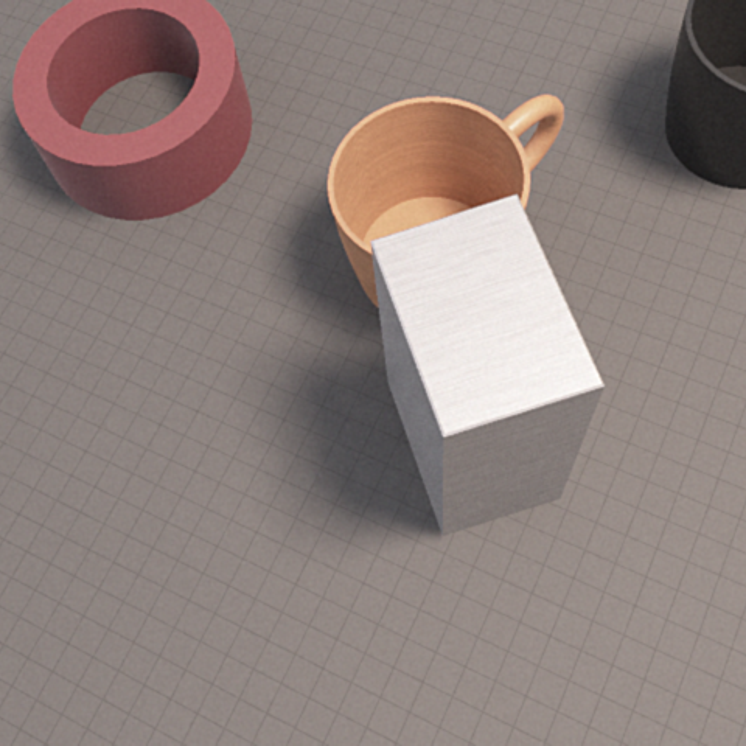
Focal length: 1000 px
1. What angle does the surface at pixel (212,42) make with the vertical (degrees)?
approx. 90°
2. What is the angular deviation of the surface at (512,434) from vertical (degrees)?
approx. 0°
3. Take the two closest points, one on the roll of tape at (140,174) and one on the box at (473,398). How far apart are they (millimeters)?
approx. 138 millimetres
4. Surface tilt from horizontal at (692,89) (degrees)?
approx. 87°
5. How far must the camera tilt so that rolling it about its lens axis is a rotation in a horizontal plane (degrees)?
approx. 23°
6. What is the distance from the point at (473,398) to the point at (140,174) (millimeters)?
approx. 228 millimetres
